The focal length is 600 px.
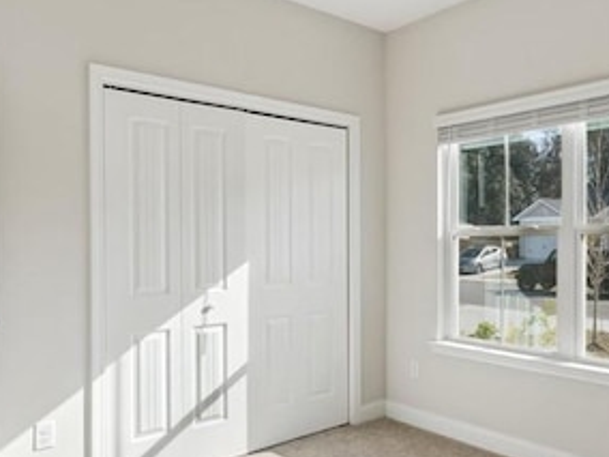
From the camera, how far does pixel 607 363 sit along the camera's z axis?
2908 millimetres

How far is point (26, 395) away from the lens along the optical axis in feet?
9.84

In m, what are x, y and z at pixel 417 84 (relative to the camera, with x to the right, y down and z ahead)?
(0.79, -0.98, 4.06)

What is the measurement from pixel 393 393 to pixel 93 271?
2.18m

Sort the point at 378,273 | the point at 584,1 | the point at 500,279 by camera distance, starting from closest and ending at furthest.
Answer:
1. the point at 584,1
2. the point at 500,279
3. the point at 378,273

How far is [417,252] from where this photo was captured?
4.04m

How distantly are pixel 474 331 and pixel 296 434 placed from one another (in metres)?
1.32

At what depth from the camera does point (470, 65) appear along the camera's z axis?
3.64m

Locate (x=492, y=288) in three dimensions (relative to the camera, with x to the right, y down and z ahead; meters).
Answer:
(1.19, 0.38, 3.62)

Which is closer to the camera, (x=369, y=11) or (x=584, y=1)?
(x=584, y=1)

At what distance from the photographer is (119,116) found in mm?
3284

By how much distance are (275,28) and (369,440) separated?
8.66 ft

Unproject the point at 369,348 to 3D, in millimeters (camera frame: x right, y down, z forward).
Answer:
(486, 854, 4243)

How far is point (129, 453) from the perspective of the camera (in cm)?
330

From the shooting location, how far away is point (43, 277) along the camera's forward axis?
10.0ft

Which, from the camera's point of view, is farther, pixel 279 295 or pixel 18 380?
pixel 279 295

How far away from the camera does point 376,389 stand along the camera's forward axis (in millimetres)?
4266

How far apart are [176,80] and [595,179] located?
231cm

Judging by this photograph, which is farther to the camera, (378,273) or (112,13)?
(378,273)

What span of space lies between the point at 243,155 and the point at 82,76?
0.92 metres

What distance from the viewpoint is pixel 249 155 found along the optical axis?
12.2 feet

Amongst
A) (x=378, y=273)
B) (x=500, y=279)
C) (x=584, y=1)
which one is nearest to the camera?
(x=584, y=1)

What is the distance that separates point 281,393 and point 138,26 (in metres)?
2.25
